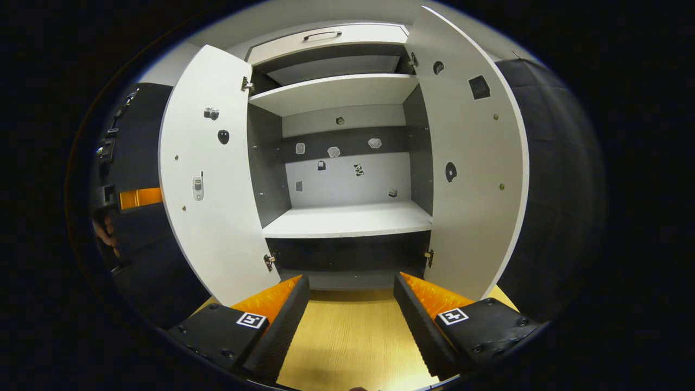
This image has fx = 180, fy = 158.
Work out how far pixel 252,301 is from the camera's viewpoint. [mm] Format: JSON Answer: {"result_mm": 87}
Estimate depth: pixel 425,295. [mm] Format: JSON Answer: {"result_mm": 97}
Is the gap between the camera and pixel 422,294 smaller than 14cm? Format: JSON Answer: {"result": true}
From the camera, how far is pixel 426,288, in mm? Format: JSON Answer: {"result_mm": 105}
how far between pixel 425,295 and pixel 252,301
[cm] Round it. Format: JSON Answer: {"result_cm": 12}
